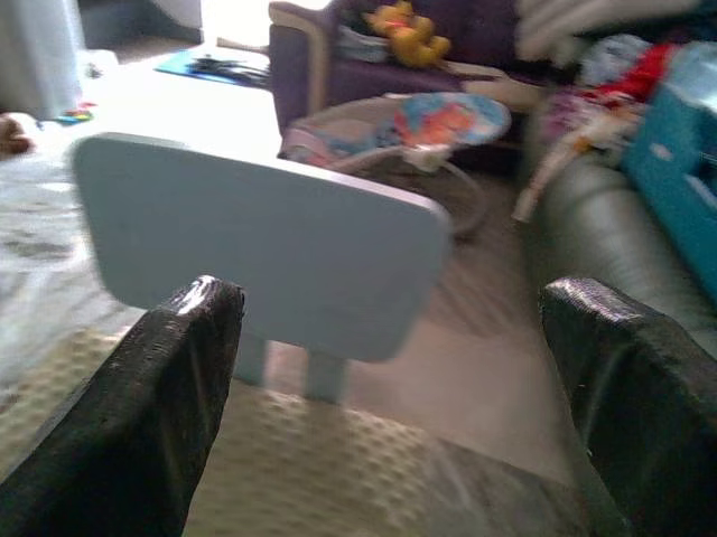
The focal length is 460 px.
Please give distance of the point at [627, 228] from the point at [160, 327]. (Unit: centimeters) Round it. Approximately 95 cm
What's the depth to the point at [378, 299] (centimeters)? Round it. Approximately 46 cm
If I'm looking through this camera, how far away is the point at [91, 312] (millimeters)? Approximately 1092 mm
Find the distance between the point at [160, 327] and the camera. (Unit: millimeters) Approximately 73 mm
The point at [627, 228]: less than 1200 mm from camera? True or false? True
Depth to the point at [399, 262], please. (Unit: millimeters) Approximately 441 mm
